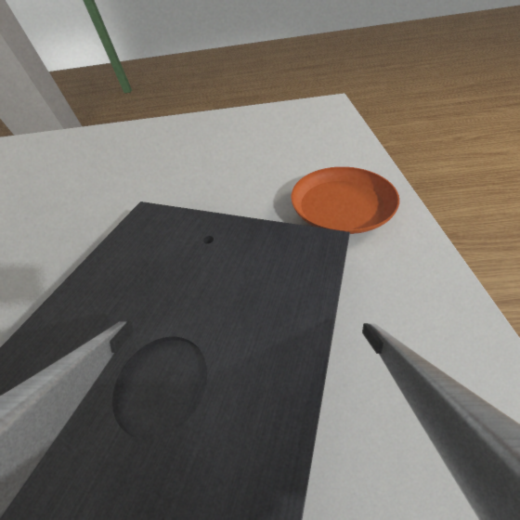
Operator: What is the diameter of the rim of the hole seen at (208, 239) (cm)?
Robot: 0.8
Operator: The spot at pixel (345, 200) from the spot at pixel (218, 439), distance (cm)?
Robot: 20.0
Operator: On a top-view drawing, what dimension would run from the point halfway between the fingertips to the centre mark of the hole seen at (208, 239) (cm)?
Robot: 8.4
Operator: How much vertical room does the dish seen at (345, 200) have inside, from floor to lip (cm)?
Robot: 1.0
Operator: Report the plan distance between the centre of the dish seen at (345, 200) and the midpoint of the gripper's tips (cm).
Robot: 14.9
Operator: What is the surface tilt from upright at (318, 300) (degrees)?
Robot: 90
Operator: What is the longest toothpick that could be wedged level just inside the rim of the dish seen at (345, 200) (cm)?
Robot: 8.5
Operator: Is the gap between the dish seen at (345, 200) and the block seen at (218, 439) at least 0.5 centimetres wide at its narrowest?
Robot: Yep
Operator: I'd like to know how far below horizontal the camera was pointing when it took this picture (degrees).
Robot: 50
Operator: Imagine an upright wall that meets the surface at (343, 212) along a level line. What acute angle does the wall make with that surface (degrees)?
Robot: 90
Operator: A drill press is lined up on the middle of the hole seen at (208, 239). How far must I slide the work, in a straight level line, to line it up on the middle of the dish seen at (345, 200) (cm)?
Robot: 12.0
